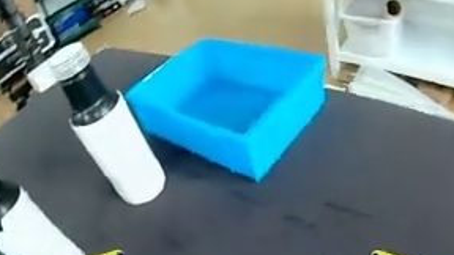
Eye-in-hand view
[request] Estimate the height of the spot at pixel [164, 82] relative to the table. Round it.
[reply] 5 cm.
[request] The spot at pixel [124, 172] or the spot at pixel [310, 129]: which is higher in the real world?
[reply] The spot at pixel [124, 172].
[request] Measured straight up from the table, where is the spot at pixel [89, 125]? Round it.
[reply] 13 cm.
